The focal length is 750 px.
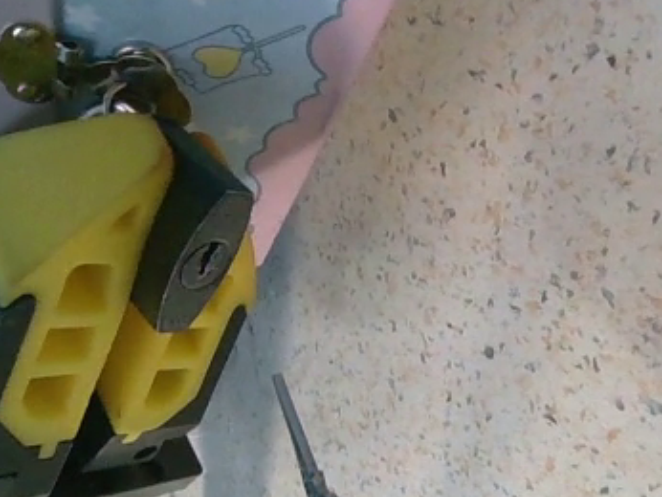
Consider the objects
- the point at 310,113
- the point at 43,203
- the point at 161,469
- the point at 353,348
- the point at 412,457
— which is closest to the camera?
the point at 43,203

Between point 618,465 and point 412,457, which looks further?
point 412,457

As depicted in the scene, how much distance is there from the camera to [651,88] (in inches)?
5.21

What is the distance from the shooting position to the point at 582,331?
15.1cm

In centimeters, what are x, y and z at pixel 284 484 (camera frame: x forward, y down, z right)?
(31.5, 10.1, -2.0)

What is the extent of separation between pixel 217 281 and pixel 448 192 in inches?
2.85

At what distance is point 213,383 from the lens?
172mm

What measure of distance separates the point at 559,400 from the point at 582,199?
43 mm

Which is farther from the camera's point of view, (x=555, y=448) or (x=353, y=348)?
(x=353, y=348)

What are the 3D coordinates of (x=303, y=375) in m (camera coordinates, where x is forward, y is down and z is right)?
(0.289, 0.049, -0.011)

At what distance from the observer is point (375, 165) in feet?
0.739

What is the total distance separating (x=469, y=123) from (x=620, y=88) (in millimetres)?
48

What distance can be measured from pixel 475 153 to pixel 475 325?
0.137 feet

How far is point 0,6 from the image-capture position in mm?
128

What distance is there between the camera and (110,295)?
5.45 inches

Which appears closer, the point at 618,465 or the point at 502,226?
the point at 618,465

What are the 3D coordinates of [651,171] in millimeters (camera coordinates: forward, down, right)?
(133, -14, 57)

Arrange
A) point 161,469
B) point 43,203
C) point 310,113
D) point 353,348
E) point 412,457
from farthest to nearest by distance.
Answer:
point 353,348, point 412,457, point 161,469, point 310,113, point 43,203

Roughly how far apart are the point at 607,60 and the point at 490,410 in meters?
0.085

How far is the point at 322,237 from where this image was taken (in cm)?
26.4

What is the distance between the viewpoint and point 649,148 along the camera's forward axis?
133 millimetres

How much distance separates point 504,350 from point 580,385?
2.5cm

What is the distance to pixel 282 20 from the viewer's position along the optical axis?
133 mm
